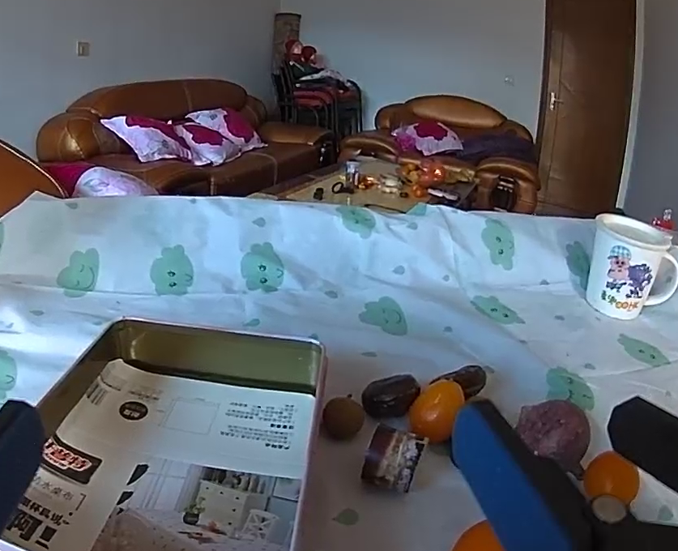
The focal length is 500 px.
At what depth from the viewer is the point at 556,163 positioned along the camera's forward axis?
13.767 ft

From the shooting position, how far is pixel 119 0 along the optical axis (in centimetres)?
266.9

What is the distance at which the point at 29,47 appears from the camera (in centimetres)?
215.1

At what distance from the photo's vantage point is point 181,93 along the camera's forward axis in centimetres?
312.8

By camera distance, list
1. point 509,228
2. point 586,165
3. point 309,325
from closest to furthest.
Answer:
point 309,325 < point 509,228 < point 586,165

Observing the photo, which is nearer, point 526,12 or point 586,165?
point 526,12

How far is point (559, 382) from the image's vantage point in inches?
14.56

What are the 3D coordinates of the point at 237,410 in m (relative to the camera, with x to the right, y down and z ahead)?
(-0.066, 0.091, 0.319)

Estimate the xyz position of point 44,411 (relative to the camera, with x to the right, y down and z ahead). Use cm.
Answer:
(-15.9, 7.7, 23.0)

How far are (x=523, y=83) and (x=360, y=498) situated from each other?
4540 millimetres

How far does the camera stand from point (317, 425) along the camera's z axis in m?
0.25

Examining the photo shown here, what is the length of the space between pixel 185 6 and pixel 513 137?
278.8 cm

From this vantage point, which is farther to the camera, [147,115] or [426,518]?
[147,115]

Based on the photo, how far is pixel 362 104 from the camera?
179.17 inches

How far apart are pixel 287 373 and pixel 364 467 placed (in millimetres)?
100

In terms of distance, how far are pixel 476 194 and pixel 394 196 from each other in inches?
42.95

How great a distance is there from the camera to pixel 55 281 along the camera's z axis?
442 millimetres

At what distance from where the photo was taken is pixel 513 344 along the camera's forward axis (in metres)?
0.42

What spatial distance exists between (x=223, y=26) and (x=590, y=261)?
3.98 meters

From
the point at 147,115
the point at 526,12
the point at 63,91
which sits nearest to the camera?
the point at 63,91

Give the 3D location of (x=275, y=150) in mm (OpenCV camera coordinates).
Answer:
(-421, -860, 3315)

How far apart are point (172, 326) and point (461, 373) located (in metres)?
0.20
